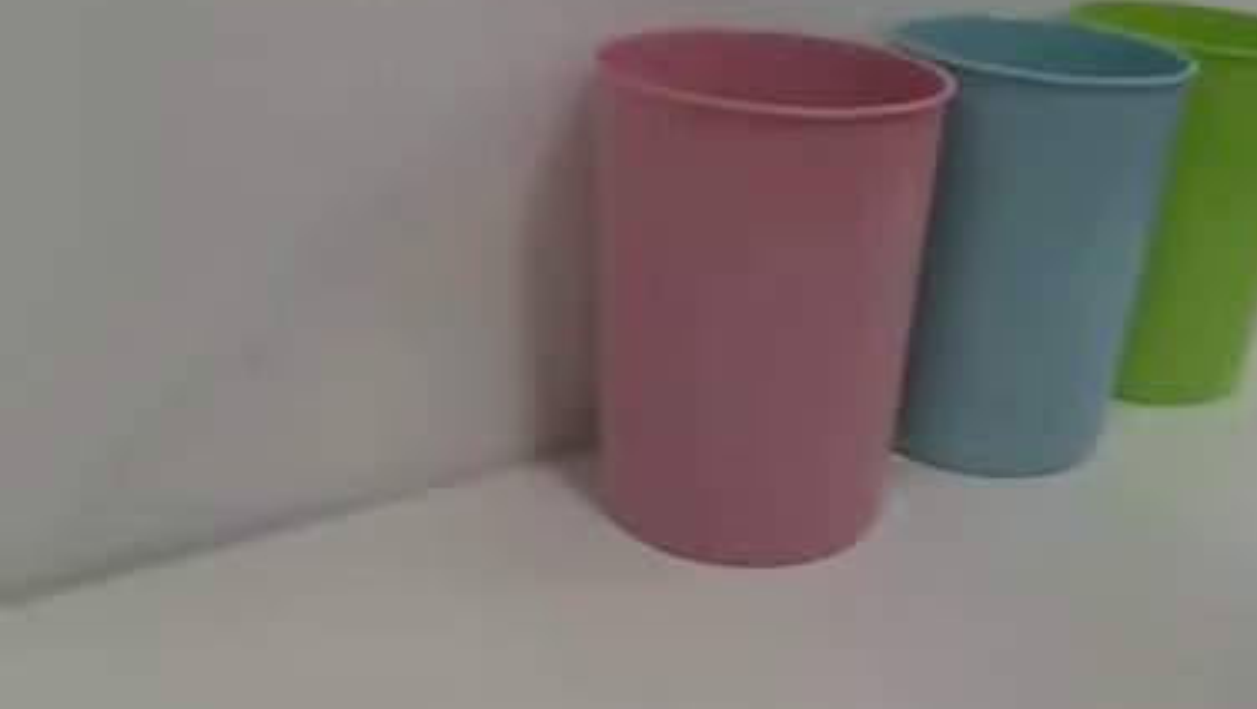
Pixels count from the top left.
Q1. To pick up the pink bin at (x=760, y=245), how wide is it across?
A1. ~14.4 centimeters

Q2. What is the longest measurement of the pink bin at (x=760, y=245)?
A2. ~26.6 centimeters

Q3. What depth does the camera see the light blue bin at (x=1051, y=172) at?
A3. ~65.3 centimeters

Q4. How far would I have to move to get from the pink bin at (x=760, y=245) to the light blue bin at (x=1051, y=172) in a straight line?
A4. ~17.9 centimeters

